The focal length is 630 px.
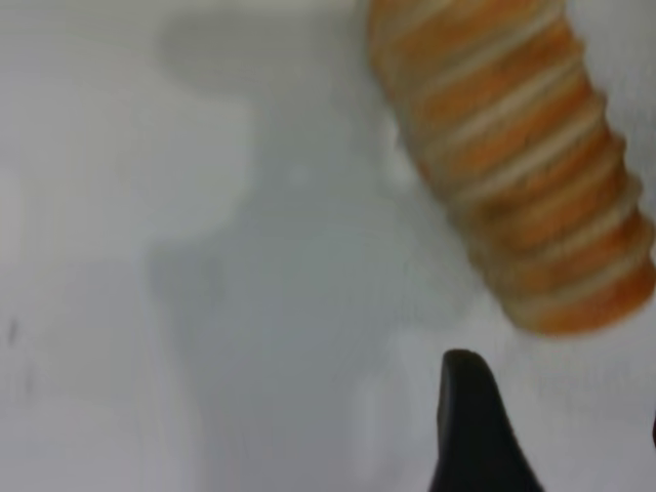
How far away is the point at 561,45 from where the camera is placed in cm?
20.8

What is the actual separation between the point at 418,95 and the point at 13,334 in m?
0.18

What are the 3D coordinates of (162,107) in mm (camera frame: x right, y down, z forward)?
(-65, -55, 236)

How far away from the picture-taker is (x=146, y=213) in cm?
24.4

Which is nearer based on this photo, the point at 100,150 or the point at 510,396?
the point at 100,150

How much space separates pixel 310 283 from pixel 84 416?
0.353ft

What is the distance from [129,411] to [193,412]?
26 mm

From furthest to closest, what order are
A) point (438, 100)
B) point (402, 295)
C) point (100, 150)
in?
point (402, 295), point (100, 150), point (438, 100)

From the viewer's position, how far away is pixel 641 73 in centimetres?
24.6

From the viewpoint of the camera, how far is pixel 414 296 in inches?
10.19

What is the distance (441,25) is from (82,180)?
143 millimetres

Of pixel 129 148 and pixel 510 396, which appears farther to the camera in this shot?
pixel 510 396

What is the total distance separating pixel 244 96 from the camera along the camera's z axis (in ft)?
0.78

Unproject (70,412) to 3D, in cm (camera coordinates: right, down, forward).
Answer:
(-10.8, 6.5, 25.9)

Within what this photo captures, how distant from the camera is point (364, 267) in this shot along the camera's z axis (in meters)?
0.26

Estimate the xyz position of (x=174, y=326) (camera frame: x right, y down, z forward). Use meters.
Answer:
(-0.065, 0.030, 0.254)

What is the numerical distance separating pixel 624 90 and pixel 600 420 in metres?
0.14

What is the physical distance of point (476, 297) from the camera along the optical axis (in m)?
0.26

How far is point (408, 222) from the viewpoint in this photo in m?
0.25

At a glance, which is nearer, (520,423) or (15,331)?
(15,331)

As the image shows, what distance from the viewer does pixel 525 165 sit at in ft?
0.67

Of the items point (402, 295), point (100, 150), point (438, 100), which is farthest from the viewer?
point (402, 295)

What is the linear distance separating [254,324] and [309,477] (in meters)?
0.07
